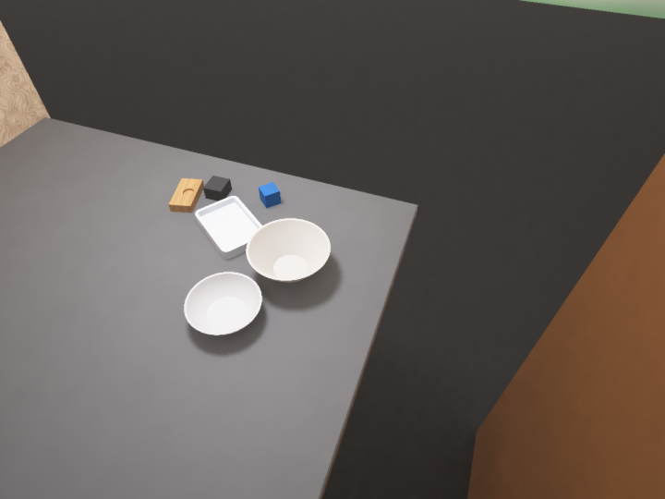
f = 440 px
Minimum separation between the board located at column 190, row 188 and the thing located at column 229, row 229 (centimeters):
2.0 centimetres
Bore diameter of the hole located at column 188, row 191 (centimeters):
2.1 centimetres
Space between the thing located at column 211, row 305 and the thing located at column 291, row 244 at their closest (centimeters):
1.6 centimetres
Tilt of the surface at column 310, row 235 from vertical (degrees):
34°
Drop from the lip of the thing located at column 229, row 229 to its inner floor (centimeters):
1.3 centimetres
